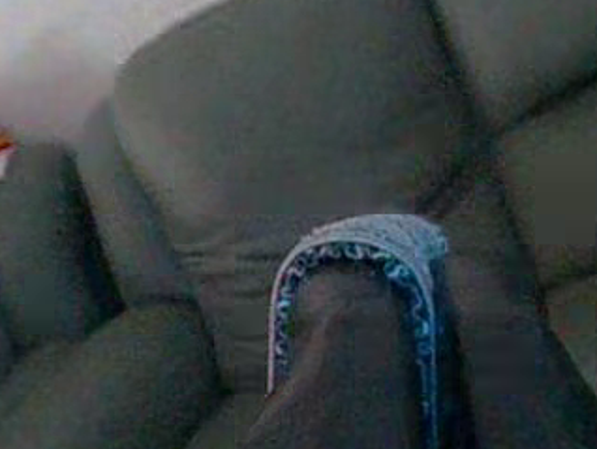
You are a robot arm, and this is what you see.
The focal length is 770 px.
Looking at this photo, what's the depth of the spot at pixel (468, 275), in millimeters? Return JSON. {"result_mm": 86}
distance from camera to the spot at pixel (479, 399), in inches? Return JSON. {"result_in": 2.5}
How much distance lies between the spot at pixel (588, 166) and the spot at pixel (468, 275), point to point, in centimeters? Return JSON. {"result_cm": 94.1}
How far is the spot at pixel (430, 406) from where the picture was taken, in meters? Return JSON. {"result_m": 0.074}
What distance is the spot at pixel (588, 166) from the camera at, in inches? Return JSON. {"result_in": 37.5}
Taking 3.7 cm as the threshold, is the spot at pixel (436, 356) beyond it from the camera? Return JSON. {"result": true}
